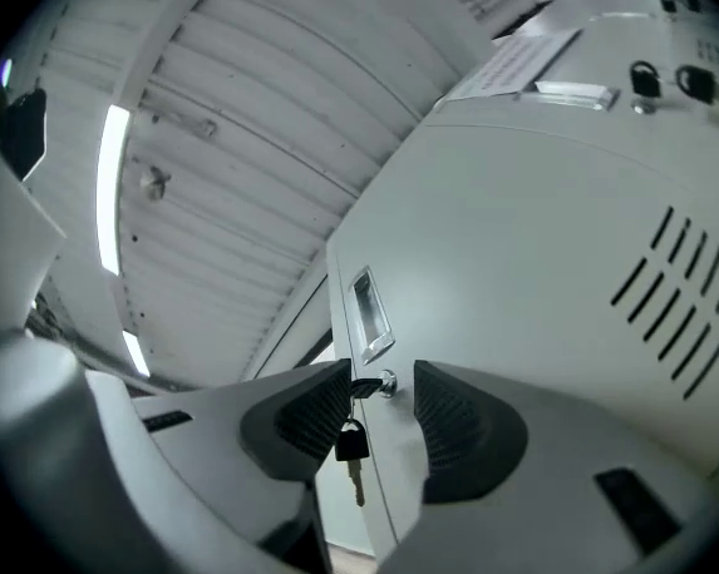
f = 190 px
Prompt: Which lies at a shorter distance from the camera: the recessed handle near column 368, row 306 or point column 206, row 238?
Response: The recessed handle near column 368, row 306.

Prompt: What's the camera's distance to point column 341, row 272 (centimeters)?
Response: ~27.4 cm.

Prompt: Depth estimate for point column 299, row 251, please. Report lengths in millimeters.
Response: ~1593 mm.

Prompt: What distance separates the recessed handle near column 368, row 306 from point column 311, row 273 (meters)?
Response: ~1.432 m.

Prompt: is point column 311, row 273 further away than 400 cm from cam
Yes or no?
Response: No.

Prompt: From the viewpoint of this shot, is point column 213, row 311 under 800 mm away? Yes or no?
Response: No.

